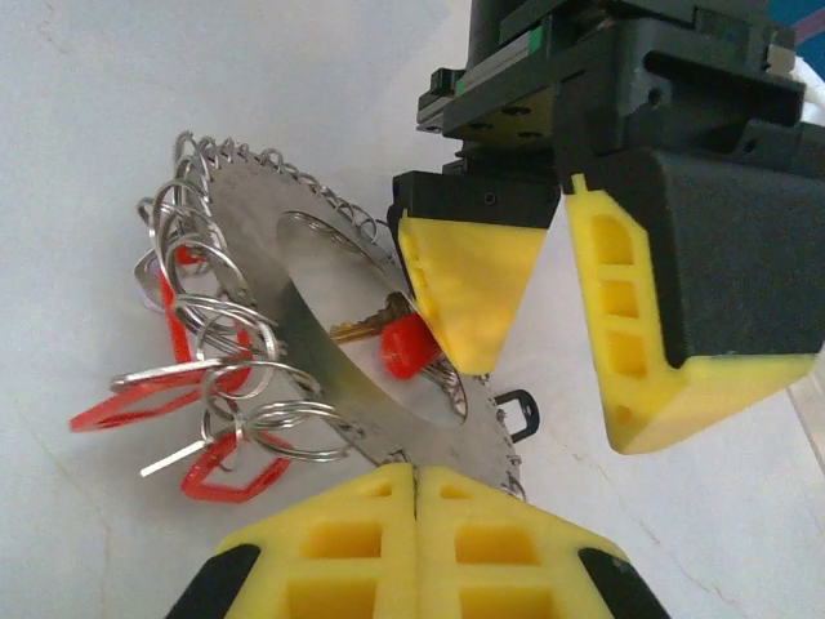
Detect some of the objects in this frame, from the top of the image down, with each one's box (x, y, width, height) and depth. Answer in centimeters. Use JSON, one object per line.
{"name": "metal key ring", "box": [157, 202, 70, 53], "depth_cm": 11.6}
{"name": "red key tag", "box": [159, 272, 33, 92], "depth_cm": 15.0}
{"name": "metal key ring", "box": [171, 294, 111, 66], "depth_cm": 10.3}
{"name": "metal key ring", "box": [195, 311, 86, 50], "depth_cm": 10.8}
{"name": "red key tag", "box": [180, 432, 113, 71], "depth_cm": 13.7}

